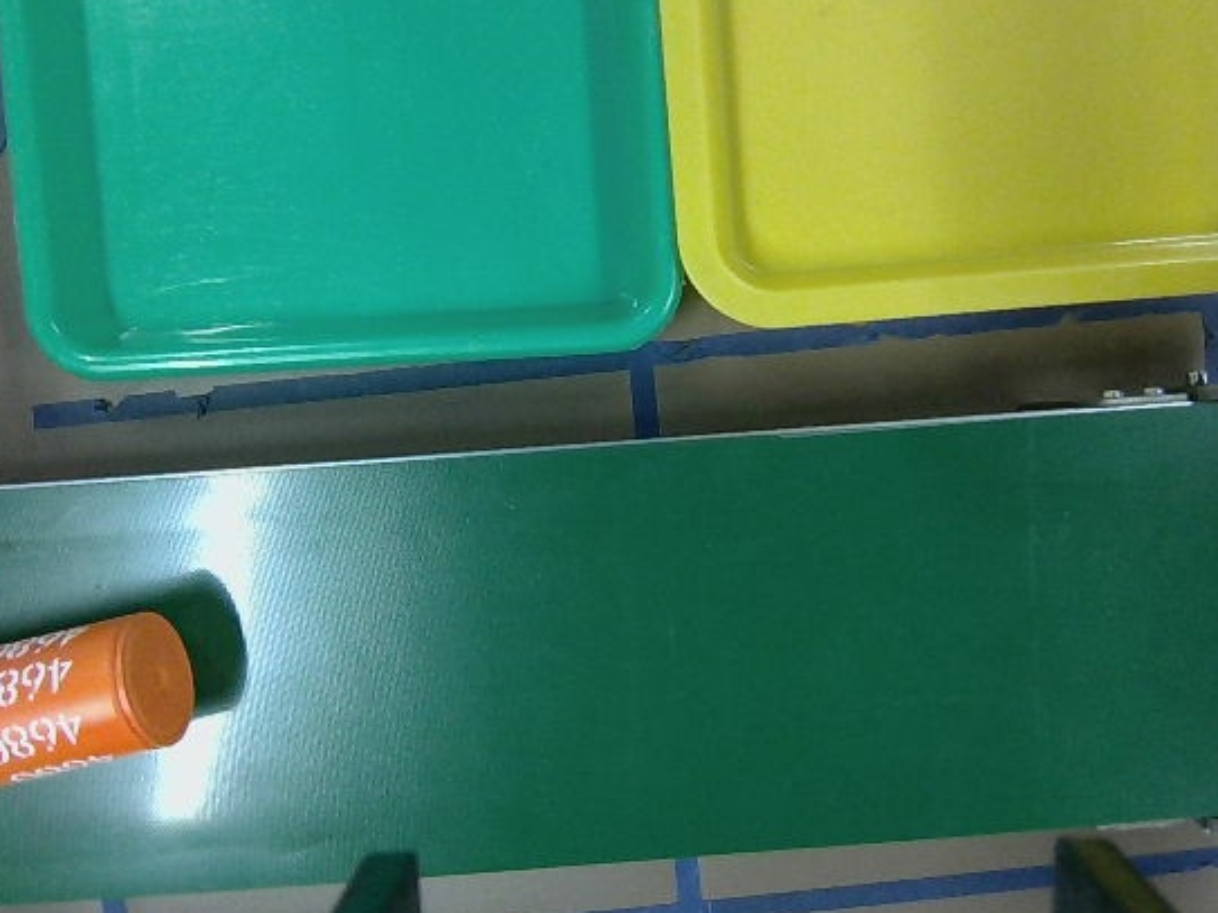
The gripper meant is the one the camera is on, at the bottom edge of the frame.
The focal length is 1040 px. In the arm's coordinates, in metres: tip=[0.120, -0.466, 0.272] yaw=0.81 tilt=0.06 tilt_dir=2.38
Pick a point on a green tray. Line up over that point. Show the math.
Green tray: pixel (285, 162)
Spot straight below the gripper: (690, 643)
Offset right in the image ≈ -0.157 m
Offset up in the image ≈ 0.186 m
Image right, in the arm's axes = (cos(yaw), sin(yaw)) = (cos(0.81), sin(0.81)) = (0.689, 0.724)
Image up, in the arm's axes = (-sin(yaw), cos(yaw)) = (-0.724, 0.689)
Move = offset right · image right + offset up · image up = -0.157 · (0.689, 0.724) + 0.186 · (-0.724, 0.689) = (-0.243, 0.014) m
Target = tip + move = (0.120, -0.466) + (-0.243, 0.014) = (-0.123, -0.452) m
Distance to move = √((-0.243)² + 0.014²) = 0.243 m
Lined up to begin with (within 0.02 m)? 0.243 ≥ 0.02, so no
